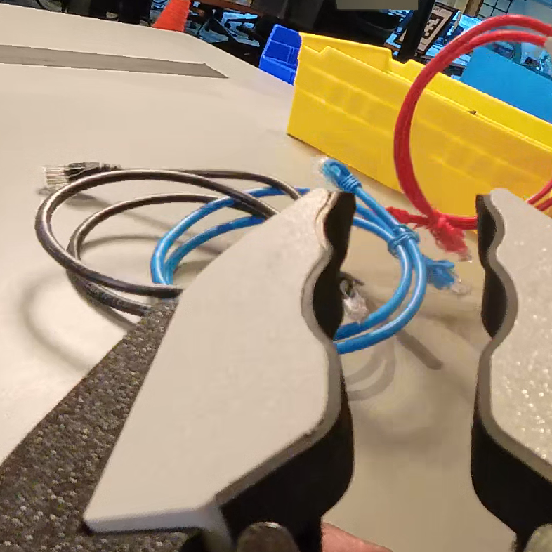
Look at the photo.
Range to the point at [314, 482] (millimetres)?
74mm

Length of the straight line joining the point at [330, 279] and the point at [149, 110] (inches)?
18.4in

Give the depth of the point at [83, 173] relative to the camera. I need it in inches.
15.0in

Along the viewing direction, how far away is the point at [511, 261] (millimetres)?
94mm

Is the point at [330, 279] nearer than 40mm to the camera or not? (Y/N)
N

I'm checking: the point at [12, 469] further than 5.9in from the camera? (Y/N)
N

